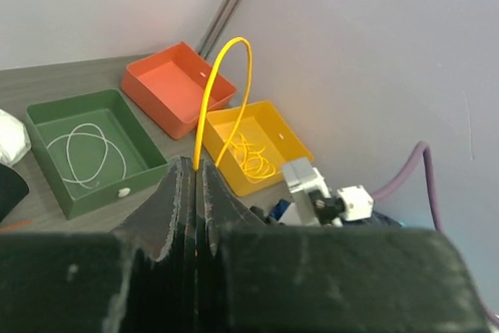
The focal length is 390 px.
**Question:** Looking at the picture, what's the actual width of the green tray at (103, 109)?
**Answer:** 194 mm

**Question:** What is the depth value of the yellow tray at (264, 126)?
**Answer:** 956 mm

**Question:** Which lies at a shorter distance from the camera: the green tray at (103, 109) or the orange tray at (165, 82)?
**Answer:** The green tray

